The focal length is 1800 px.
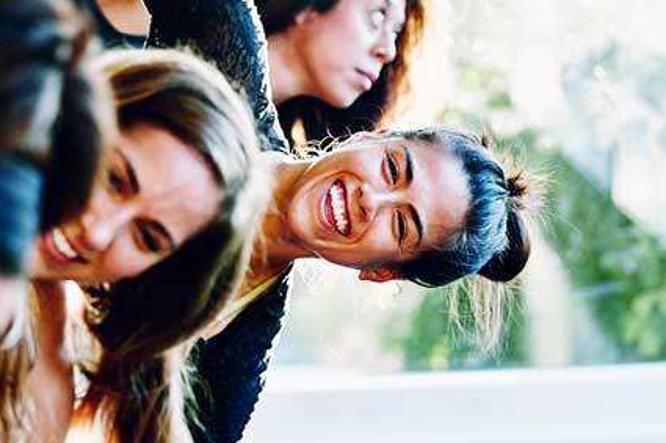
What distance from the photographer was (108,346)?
7.29 ft

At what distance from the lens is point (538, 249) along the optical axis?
453 centimetres

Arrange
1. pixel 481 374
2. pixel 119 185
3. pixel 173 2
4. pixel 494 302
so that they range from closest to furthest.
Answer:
pixel 119 185 < pixel 173 2 < pixel 494 302 < pixel 481 374

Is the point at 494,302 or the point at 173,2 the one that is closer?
the point at 173,2

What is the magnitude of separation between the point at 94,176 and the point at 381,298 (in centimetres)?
158

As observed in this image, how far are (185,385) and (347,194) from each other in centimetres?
41

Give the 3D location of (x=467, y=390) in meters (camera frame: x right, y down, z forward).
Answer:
(0.33, 0.41, 4.40)

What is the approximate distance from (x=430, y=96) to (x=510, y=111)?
0.95 m

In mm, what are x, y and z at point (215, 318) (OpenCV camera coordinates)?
(-142, 118, 2184)

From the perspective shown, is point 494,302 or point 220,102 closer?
point 220,102

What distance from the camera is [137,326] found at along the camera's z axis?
7.14 feet

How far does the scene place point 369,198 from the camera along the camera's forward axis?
2.68m

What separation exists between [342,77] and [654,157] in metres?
1.38

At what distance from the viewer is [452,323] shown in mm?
4458

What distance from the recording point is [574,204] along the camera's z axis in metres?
4.54

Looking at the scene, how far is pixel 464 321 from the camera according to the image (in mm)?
4478

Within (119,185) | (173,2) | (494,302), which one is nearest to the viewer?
(119,185)

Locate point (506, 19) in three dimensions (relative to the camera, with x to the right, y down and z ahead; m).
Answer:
(0.44, -0.51, 4.50)

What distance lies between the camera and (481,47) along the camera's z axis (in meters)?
4.51

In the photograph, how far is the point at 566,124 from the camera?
452cm

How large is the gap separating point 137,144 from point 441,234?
2.75 ft

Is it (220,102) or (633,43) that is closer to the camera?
(220,102)

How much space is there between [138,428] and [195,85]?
1.52 ft
